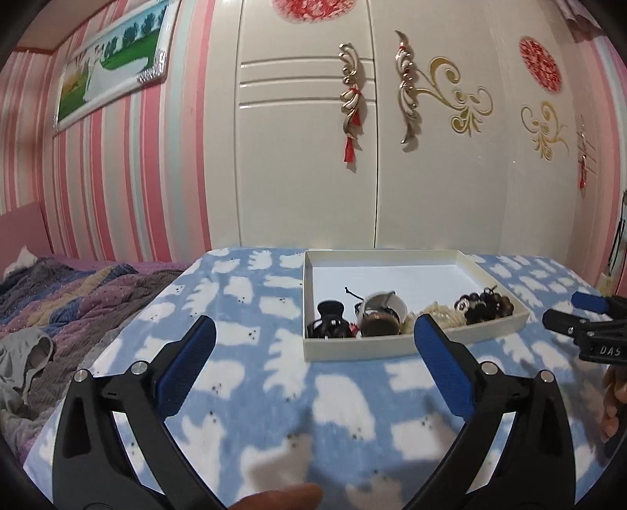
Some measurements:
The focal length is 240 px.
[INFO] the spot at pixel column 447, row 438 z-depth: 13cm
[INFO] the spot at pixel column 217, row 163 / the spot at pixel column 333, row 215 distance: 29cm
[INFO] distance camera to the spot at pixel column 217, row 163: 50cm
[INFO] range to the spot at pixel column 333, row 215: 53cm
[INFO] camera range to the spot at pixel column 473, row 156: 47cm
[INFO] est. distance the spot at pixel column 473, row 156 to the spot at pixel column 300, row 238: 48cm
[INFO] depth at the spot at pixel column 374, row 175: 50cm
